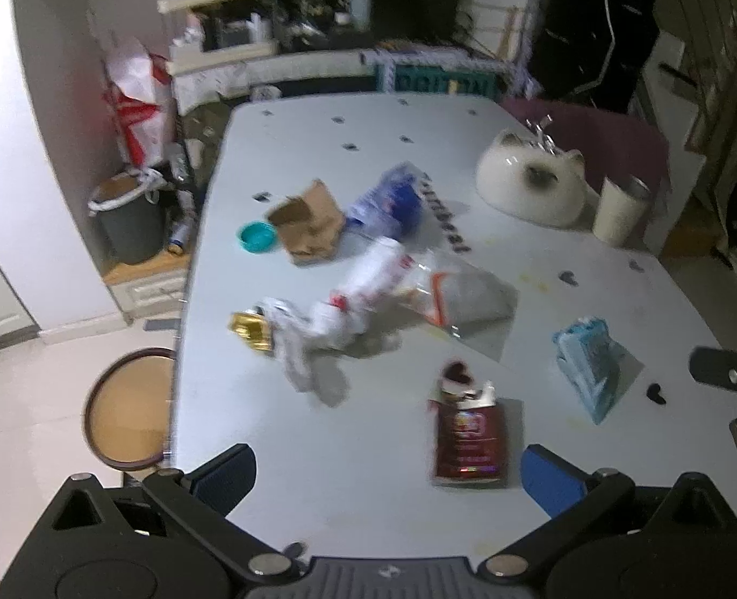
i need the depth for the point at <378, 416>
34.1 cm
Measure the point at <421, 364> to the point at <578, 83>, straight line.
116.4 cm
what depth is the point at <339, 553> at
25.6 cm
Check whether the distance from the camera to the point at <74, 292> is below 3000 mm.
yes
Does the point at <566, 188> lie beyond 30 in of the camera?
no
